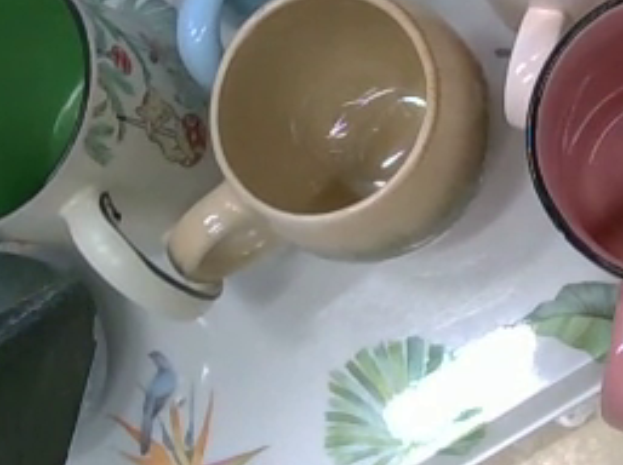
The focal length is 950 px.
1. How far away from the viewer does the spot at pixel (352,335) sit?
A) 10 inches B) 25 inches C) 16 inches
C) 16 inches
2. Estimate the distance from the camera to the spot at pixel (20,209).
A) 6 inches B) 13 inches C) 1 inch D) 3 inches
B) 13 inches
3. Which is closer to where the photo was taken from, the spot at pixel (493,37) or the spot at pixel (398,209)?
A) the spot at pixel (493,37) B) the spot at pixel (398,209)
B) the spot at pixel (398,209)
